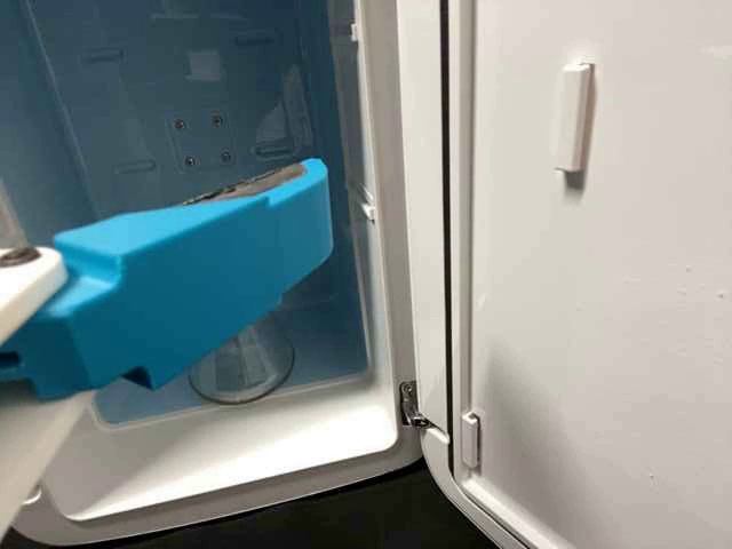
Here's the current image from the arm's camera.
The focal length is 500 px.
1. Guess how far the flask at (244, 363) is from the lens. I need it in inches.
I'd say 17.1 in.
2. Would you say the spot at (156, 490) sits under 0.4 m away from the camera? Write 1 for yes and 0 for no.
1
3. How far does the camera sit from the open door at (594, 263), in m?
That's 0.186 m.
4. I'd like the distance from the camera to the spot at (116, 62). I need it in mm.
Roughly 408 mm from the viewpoint.
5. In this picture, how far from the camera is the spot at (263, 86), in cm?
Roughly 43.6 cm.
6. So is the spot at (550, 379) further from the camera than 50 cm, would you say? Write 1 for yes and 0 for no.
0
